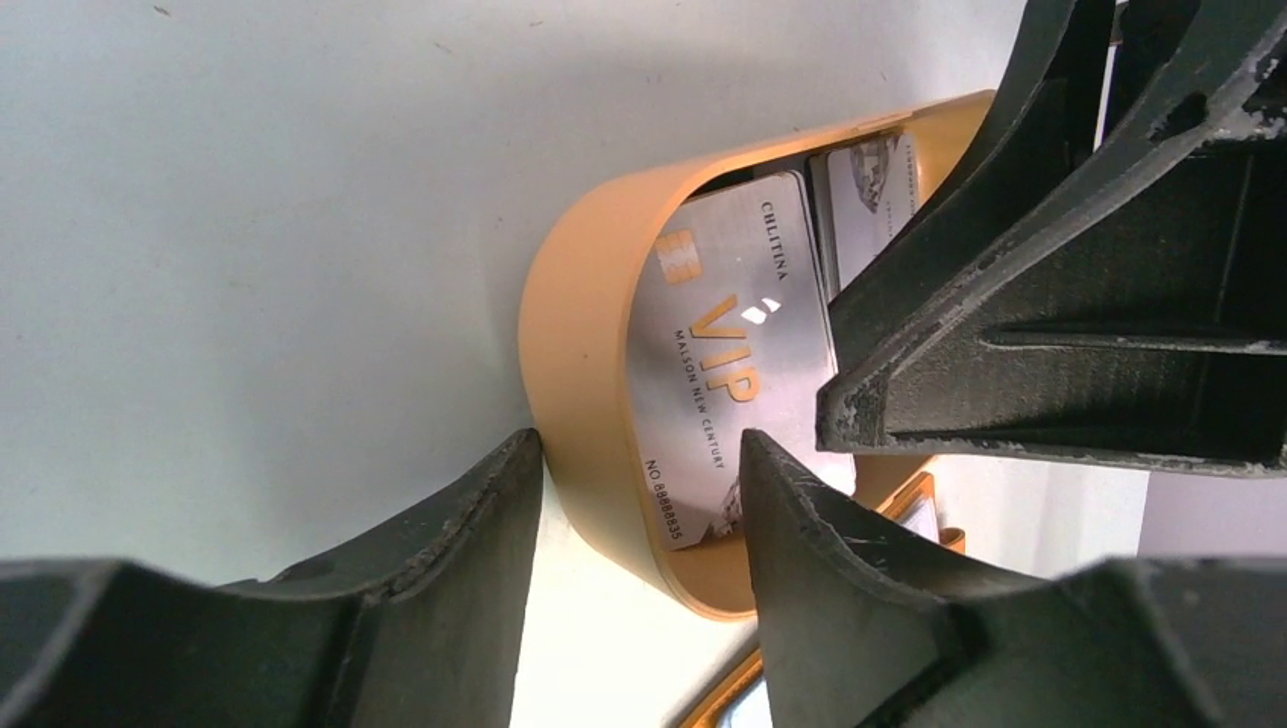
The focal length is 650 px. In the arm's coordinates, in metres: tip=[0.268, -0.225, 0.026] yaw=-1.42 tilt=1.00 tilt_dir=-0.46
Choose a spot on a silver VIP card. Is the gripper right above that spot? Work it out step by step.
Silver VIP card: at (730, 360)
Going straight down, the gripper lands at: (640, 444)
Offset right in the image ≈ 0.020 m
Offset up in the image ≈ 0.018 m
Image right, in the arm's axes = (cos(yaw), sin(yaw)) = (cos(-1.42), sin(-1.42)) = (0.150, -0.989)
Image up, in the arm's axes = (-sin(yaw), cos(yaw)) = (0.989, 0.150)
Move = offset right * image right + offset up * image up = 0.020 * (0.150, -0.989) + 0.018 * (0.989, 0.150) = (0.021, -0.017) m
New position = tip + move = (0.268, -0.225) + (0.021, -0.017) = (0.289, -0.242) m
Length of the move = sqrt(0.021^2 + (-0.017)^2) = 0.027 m
Lined up (within 0.02 m)? 0.027 >= 0.02, so no
